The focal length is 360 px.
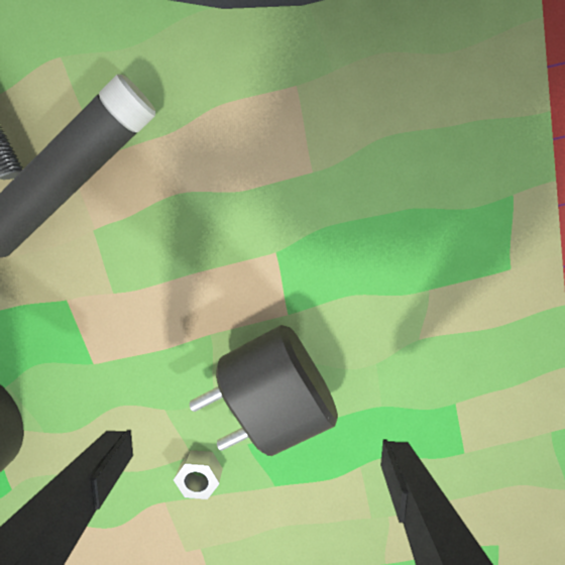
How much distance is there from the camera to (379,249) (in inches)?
5.12

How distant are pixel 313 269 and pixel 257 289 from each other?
0.02 m

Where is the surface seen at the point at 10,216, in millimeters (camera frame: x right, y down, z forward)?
(-88, -21, 116)

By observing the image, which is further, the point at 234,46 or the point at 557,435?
the point at 557,435

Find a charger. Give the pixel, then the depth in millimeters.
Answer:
(271, 392), 117 millimeters

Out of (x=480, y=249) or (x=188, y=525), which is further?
(x=188, y=525)

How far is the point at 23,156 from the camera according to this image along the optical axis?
0.13 m

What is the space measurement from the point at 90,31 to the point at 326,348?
0.440 ft

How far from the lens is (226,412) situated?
5.82 inches

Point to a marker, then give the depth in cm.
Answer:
(71, 159), 11.2 cm

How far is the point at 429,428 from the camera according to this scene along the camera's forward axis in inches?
5.79

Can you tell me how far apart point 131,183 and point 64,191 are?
0.83 inches

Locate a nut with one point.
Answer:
[195, 481]

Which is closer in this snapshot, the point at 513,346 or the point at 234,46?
the point at 234,46

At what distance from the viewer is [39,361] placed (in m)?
0.14

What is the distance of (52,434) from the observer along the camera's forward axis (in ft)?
0.50

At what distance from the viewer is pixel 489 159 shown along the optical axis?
4.79 inches

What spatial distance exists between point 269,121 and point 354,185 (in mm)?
36

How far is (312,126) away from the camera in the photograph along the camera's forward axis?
0.12 m

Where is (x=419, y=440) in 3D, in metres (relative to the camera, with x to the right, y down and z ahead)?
(0.056, 0.065, 0.148)
